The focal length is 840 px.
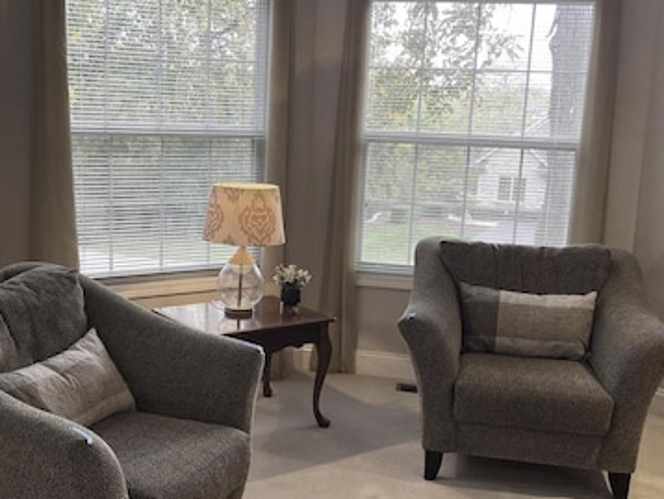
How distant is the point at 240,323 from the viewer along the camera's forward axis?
11.4 ft

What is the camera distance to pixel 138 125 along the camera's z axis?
393 centimetres

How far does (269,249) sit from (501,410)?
1.55 meters

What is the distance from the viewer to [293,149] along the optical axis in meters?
4.41

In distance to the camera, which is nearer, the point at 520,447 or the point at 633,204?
the point at 520,447

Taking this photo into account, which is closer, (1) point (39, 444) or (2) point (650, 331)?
(1) point (39, 444)

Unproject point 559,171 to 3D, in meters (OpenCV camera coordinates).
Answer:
(1.17, -0.40, 4.40)

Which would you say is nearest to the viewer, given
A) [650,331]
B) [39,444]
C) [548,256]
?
[39,444]

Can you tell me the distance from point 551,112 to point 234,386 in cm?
247

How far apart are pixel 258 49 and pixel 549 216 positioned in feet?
5.71

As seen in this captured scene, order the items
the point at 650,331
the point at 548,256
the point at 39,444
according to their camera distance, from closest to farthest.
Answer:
the point at 39,444, the point at 650,331, the point at 548,256

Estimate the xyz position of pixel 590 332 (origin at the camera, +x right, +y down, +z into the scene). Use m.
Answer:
(1.09, 0.35, 3.62)

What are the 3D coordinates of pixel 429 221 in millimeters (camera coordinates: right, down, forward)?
(518, -150, 4525)

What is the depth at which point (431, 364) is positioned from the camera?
10.7ft

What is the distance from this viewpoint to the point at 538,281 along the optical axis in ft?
12.5

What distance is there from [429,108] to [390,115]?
0.21m

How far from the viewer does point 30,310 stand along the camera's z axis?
2.61 m

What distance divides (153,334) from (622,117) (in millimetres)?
2722

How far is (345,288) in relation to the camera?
4.52 metres

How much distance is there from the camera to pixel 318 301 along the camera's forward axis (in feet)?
14.8

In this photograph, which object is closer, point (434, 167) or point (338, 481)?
point (338, 481)

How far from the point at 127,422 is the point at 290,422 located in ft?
4.47

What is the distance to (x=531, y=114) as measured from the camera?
171 inches
